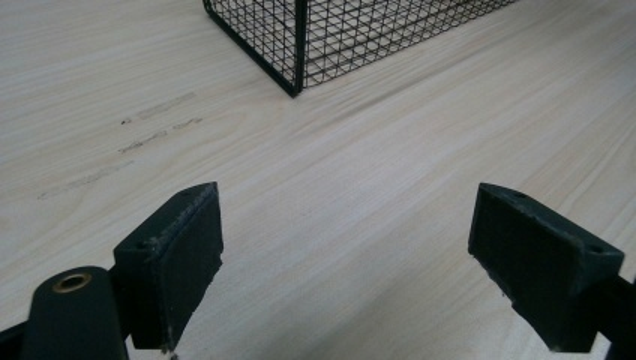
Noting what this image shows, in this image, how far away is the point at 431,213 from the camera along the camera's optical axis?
185 mm

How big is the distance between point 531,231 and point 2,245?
22.8 centimetres

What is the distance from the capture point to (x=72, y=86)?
0.764ft

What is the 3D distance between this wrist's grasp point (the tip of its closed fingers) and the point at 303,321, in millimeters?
69

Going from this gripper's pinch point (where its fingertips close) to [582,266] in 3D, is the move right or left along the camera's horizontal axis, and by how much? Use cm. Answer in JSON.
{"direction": "right", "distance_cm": 4.3}

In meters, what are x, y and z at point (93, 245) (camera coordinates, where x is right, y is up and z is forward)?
(-0.115, -0.033, 0.165)

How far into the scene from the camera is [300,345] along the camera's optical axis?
143 millimetres

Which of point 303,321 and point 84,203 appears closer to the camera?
point 303,321

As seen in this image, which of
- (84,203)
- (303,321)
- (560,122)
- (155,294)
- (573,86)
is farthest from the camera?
(573,86)

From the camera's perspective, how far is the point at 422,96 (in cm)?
24.3

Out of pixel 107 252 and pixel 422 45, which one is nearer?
pixel 107 252

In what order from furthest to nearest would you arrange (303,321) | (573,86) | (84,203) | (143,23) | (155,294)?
(143,23) > (573,86) > (84,203) > (303,321) > (155,294)

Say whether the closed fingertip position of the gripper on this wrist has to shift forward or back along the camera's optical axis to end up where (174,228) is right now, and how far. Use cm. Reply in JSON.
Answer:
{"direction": "back", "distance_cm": 4.2}

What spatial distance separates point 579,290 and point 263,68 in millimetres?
238

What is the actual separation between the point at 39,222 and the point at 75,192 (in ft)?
0.07

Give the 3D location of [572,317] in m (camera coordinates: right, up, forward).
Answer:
(0.053, -0.029, 0.068)

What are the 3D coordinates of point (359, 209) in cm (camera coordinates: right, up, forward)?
(2.3, -1.6, 18.4)

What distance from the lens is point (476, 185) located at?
198 millimetres

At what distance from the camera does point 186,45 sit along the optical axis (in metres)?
0.27

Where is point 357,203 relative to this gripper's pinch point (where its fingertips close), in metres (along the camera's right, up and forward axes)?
(0.013, -0.006, 0.073)

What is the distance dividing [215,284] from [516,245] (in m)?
0.13

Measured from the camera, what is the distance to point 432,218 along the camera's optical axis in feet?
0.60

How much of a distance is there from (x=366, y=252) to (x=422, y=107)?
12.4 centimetres

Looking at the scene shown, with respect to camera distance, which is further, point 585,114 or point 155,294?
point 585,114

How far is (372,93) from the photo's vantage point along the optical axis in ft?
0.79

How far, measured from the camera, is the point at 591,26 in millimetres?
317

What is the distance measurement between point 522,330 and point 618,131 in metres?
0.18
